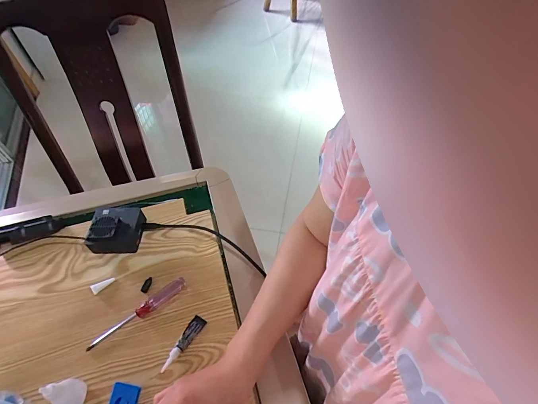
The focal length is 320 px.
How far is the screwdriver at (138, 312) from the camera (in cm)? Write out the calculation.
Opposite edges: (86, 351), (184, 279)
Actual size parallel to the image plane ≈ 17.5 cm
Apparent size = √((184 − 86)² + (351 − 279)²) = 122 px
Distance = focal length × actual size ÷ apparent size = 320 × 17.5 ÷ 122 = 45.9 cm
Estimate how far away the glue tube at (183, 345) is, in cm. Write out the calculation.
Opposite edges: (205, 319), (160, 372)
Actual size parallel to the image plane ≈ 9.4 cm
Apparent size = √((205 − 160)² + (372 − 319)²) = 70 px
Distance = focal length × actual size ÷ apparent size = 320 × 9.4 ÷ 70 = 43.0 cm
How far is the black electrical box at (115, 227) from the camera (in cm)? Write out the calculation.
Opposite edges: (88, 232), (143, 231)
Actual size parallel to the image plane ≈ 9.2 cm
Apparent size = √((143 − 88)² + (232 − 231)²) = 55 px
Distance = focal length × actual size ÷ apparent size = 320 × 9.2 ÷ 55 = 53.5 cm
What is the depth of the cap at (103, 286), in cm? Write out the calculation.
Opposite edges: (92, 292), (114, 277)
Actual size parallel to the image plane ≈ 4.2 cm
Apparent size = √((114 − 92)² + (292 − 277)²) = 27 px
Distance = focal length × actual size ÷ apparent size = 320 × 4.2 ÷ 27 = 49.8 cm
